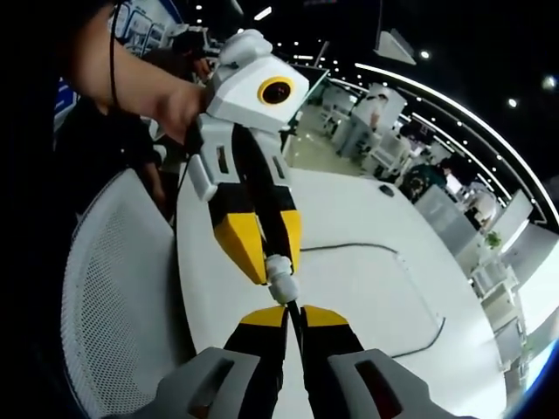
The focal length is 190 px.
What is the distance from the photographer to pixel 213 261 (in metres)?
0.312

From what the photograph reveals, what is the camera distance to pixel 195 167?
107 millimetres

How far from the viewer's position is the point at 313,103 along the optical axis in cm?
482.2

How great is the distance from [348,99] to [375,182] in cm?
474.5

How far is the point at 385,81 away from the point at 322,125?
2442 mm

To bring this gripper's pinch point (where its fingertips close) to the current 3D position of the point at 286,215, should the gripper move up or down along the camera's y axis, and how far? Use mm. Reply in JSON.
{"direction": "up", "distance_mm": 63}

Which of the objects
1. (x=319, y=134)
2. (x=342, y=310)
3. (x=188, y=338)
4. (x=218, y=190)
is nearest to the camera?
(x=218, y=190)

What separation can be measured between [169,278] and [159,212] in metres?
0.120

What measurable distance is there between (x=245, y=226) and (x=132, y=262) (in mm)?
221

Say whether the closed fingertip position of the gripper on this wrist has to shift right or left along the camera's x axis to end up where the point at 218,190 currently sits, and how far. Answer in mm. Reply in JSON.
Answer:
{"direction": "left", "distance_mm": 46}

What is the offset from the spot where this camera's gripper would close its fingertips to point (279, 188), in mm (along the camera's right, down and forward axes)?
(-10, -84, 17)

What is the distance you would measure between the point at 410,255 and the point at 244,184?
2.204 ft

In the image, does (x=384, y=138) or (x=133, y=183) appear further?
(x=384, y=138)

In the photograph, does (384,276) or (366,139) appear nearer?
(384,276)

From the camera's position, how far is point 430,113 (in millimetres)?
3477

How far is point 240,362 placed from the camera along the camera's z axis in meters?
0.048

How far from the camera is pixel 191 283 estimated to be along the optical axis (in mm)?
266

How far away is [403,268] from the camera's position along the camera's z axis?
0.488m

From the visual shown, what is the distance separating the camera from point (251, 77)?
0.100 metres

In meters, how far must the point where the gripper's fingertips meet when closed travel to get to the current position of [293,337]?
0.190

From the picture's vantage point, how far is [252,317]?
0.084 metres

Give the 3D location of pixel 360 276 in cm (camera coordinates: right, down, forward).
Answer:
(17.6, 14.3, 40.8)

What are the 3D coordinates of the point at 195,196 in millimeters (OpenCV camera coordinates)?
(-223, -49, 408)

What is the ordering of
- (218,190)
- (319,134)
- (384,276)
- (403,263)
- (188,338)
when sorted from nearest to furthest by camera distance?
(218,190) < (188,338) < (384,276) < (403,263) < (319,134)

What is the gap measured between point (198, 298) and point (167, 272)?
0.075 m

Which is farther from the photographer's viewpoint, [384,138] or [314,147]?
[314,147]

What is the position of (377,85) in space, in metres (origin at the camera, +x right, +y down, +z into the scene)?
(2.355, -3.422, 3.497)
